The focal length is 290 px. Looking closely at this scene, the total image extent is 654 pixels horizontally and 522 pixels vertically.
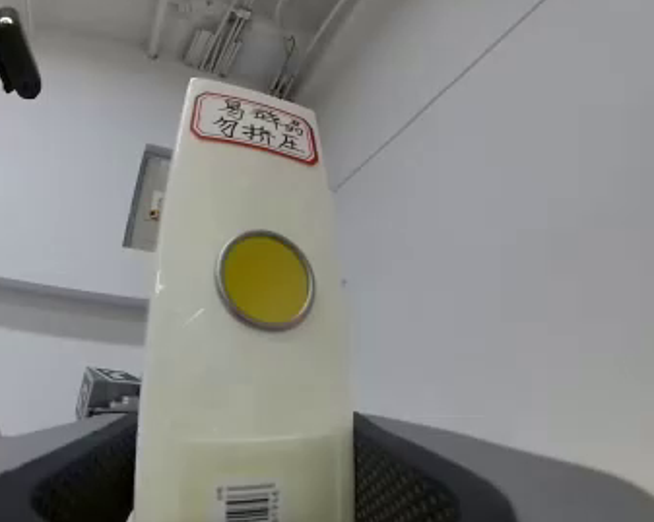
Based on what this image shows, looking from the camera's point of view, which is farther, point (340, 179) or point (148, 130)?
point (340, 179)

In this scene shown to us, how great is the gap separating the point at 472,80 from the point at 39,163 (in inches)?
63.48

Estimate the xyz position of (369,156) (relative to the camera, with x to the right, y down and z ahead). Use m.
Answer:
(0.197, -0.451, 1.272)

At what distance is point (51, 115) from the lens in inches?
31.45

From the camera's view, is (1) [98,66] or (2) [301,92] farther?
(2) [301,92]

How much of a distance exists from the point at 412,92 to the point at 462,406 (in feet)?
3.685

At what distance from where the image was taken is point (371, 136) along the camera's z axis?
50.03 inches

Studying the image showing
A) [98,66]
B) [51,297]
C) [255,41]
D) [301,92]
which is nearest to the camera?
[51,297]

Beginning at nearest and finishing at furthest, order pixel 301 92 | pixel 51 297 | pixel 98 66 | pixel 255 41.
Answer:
pixel 51 297, pixel 98 66, pixel 255 41, pixel 301 92

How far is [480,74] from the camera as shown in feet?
2.976

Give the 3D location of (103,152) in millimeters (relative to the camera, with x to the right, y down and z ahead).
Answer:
(-876, -459, 914)

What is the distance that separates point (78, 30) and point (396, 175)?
183.7 cm

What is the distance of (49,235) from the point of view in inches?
27.59

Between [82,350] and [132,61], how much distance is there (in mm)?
1471

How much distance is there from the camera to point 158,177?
1042 millimetres

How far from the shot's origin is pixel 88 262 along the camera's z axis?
764 mm

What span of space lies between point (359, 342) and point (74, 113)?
1.562m

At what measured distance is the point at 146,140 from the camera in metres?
1.052

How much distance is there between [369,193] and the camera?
49.29 inches

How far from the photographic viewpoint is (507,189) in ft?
2.746

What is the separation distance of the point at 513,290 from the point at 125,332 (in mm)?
1247

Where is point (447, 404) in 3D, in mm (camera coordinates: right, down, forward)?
(382, 427, 861)

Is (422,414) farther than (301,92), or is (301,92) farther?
(301,92)
